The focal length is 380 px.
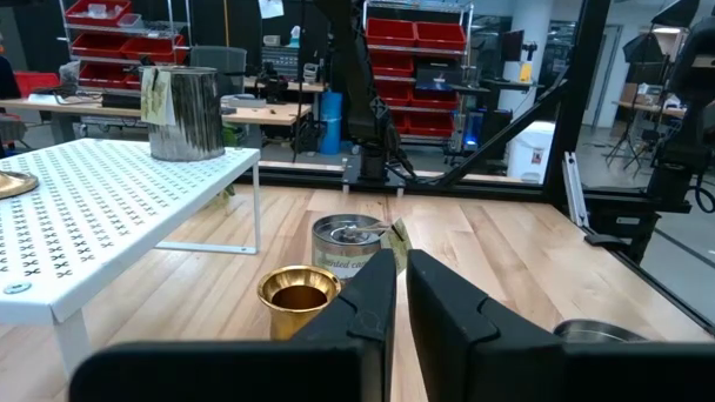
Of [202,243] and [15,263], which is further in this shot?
[202,243]

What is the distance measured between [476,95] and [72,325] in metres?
3.936

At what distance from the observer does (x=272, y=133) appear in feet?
11.660

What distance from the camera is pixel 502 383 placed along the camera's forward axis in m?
0.047

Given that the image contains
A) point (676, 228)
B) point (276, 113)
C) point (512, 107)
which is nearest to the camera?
point (276, 113)

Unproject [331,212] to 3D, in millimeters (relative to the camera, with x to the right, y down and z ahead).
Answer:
(-45, 19, 653)

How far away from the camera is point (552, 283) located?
46.4cm

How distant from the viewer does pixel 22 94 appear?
7.200ft

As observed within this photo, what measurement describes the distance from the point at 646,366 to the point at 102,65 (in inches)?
185.20

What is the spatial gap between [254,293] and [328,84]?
4395mm

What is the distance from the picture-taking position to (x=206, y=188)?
32.5 centimetres

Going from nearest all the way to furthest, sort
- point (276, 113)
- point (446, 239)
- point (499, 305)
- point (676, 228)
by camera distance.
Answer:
point (499, 305)
point (446, 239)
point (276, 113)
point (676, 228)

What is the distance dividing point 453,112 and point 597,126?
1.552 m

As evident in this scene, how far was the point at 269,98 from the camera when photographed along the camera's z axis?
3.184m

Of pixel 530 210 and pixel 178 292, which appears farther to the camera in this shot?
pixel 530 210

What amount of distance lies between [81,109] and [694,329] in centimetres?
247.7

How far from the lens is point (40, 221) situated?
24.6 cm

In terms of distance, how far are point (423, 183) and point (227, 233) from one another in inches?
15.32

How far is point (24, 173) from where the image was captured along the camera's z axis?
0.320 meters

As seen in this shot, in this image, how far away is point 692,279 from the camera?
2065mm

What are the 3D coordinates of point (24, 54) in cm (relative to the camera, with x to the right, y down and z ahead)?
(-365.1, -160.5, 424.8)

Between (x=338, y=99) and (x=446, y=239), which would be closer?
(x=446, y=239)

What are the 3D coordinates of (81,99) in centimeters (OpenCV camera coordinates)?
(-158.6, -58.6, 221.7)
